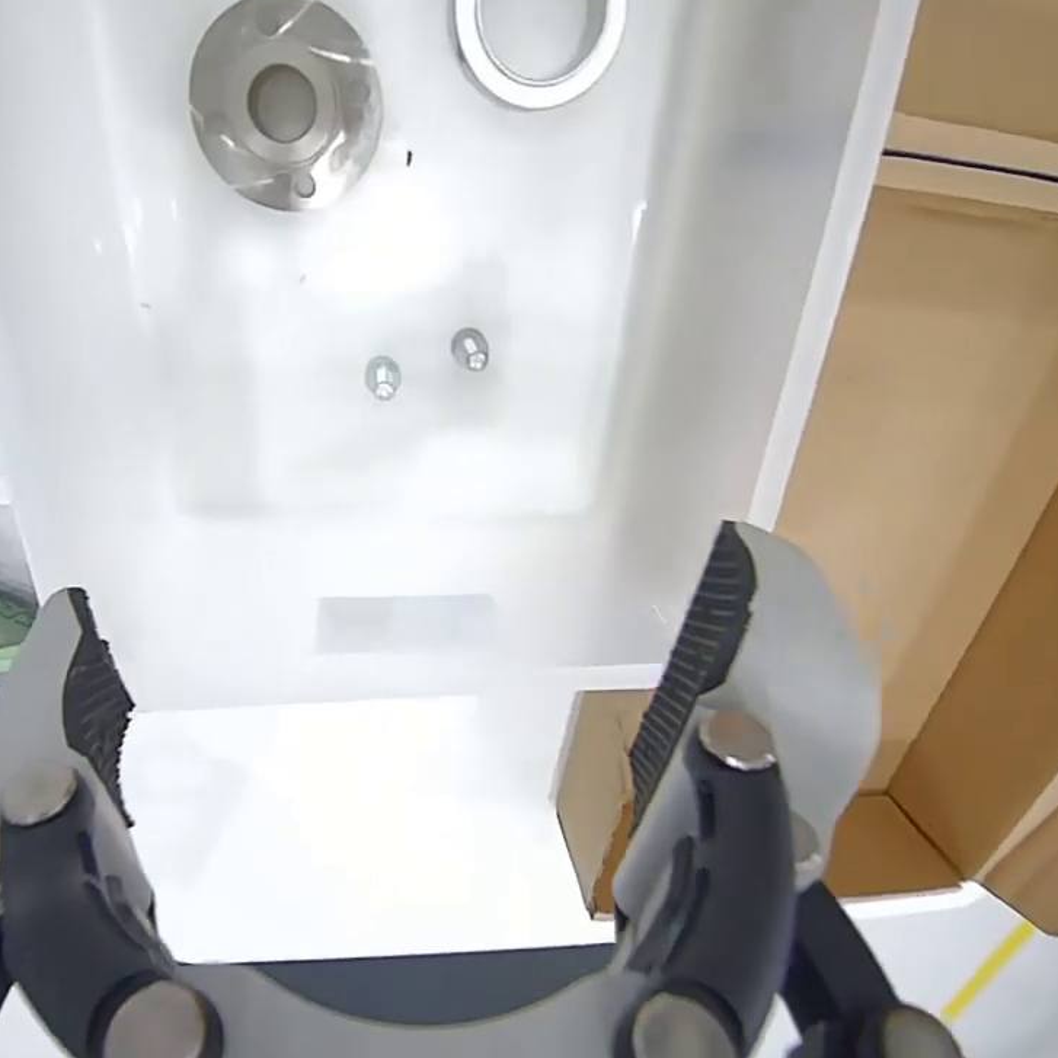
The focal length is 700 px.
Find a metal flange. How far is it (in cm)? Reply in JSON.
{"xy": [281, 98], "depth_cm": 19.0}
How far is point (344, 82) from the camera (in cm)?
19.7
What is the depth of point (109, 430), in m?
0.257
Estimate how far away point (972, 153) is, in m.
0.169
